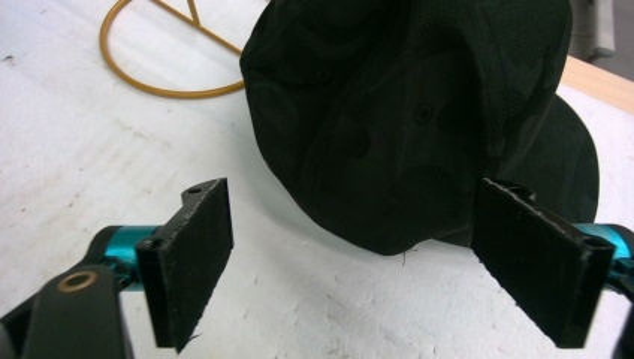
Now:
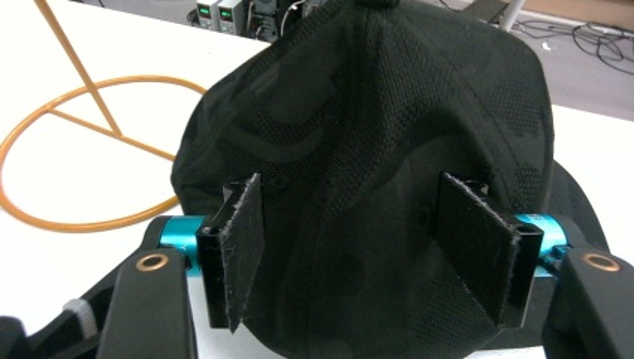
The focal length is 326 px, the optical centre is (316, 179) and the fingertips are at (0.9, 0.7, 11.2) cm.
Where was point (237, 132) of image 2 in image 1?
[298, 27]
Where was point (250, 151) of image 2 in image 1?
[306, 45]
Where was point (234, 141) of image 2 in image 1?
[295, 34]
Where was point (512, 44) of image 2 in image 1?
out of view
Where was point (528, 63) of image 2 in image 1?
[552, 7]
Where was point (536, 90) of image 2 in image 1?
[548, 31]
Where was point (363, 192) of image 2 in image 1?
[381, 82]
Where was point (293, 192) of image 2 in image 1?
[332, 85]
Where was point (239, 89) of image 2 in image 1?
out of view
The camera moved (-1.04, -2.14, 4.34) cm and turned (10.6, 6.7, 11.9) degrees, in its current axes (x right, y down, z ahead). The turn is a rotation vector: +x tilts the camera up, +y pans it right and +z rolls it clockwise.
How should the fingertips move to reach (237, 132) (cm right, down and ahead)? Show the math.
Match in image 1: (298, 27)
Lens distortion: small
Corrected for the turn = (298, 27) rotated by (-10.6, -6.7, -11.9) degrees = (238, 103)
Parallax in y = 103 - 132 = -29 px
Pixels from centre = 103 - 179 = -76 px
Depth = (focal length * move down - pixels from centre * move ahead) / parallax = (326 * (-2.14) - (-76) * 4.34) / (-29) = (-697.64 - (-329.84)) / (-29) = -367.8 / (-29) = 12.7 cm
Right of the camera = (x - centre x) * depth / focal length = (237 - 316) * 12.7 / 326 = -3.1 cm
Down from the camera = (y - centre y) * depth / focal length = (132 - 179) * 12.7 / 326 = -1.8 cm
Offset = (right, down, depth) - fingertips = (-3.1, -1.8, 12.7) - (0.9, 0.7, 11.2) = (-4.0, -2.5, 1.5) cm
Is that point where the fingertips would close? no
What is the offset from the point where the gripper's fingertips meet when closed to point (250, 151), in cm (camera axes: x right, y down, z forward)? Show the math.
Match in image 1: (306, 45)
Lens distortion: small
Corrected for the turn = (306, 45) rotated by (-10.6, -6.7, -11.9) degrees = (249, 118)
Parallax in y = 118 - 151 = -33 px
Pixels from centre = 118 - 179 = -61 px
Depth = (focal length * move down - pixels from centre * move ahead) / parallax = (326 * (-2.14) - (-61) * 4.34) / (-33) = (-697.64 - (-264.74)) / (-33) = -432.9 / (-33) = 13.1 cm
Right of the camera = (x - centre x) * depth / focal length = (250 - 316) * 13.1 / 326 = -2.7 cm
Down from the camera = (y - centre y) * depth / focal length = (151 - 179) * 13.1 / 326 = -1.1 cm
Offset = (right, down, depth) - fingertips = (-2.7, -1.1, 13.1) - (0.9, 0.7, 11.2) = (-3.6, -1.8, 1.9) cm
Is that point where the fingertips would close? no
